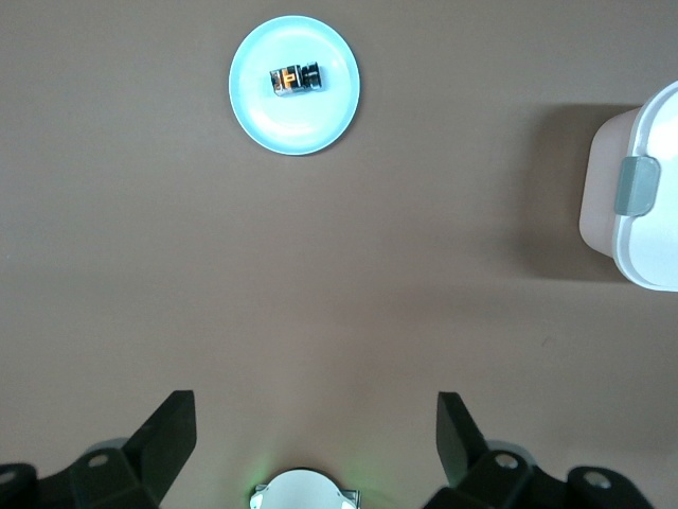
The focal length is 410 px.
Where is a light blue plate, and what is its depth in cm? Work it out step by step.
Location: (298, 124)
Endpoints: (229, 85), (359, 85)
Span in the image = 359 − 229 = 130 px
True span ≈ 18.4 cm
Depth = focal length × true span / span in the image = 410 × 18.4 / 130 = 58.0 cm
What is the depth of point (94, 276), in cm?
66.3
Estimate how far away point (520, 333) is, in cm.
65.4
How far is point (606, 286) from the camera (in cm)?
63.3
